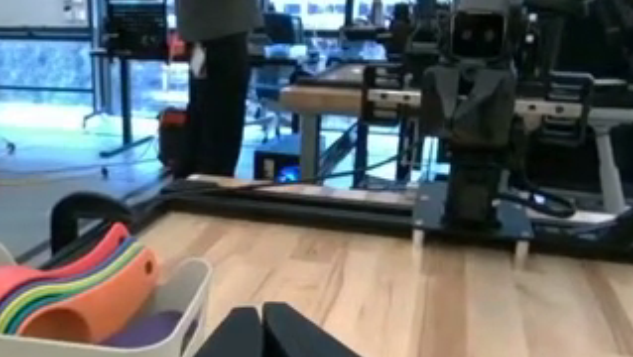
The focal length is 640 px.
Of the spot at pixel (x=467, y=292) and the spot at pixel (x=10, y=149), which lies nearer to the camera?
(a) the spot at pixel (x=467, y=292)
(b) the spot at pixel (x=10, y=149)
a
Distance of the spot at pixel (x=116, y=123) from camera < 30 feet?
(a) No
(b) Yes
b
What's the depth to the spot at pixel (x=300, y=40)?
(a) 1.3 feet
(b) 13.3 feet
(c) 6.1 feet
(d) 2.8 feet
b
The spot at pixel (x=66, y=34) — depth?
(a) 16.4 feet
(b) 41.0 feet
(c) 25.9 feet
(d) 10.4 feet
a
need distance the spot at pixel (x=116, y=123) to the spot at pixel (x=10, y=149)
(a) 2.0 feet
(b) 2.8 feet
b
If you measured straight from the spot at pixel (x=300, y=40) to the spot at pixel (x=66, y=34) with a ruler, what would you get?
(a) 13.7 feet
(b) 3.6 feet
(c) 7.0 feet
(d) 26.5 feet
c
Estimate the distance between the camera and the spot at pixel (x=106, y=34).
(a) 1.6 feet
(b) 6.9 feet
(c) 3.3 feet
(d) 14.4 feet
d
How far apart are the spot at pixel (x=467, y=292) and the spot at pixel (x=106, y=34) in real space, point to point?
(a) 13.9 feet
(b) 2.2 feet
(c) 4.1 feet
(d) 7.6 feet
a
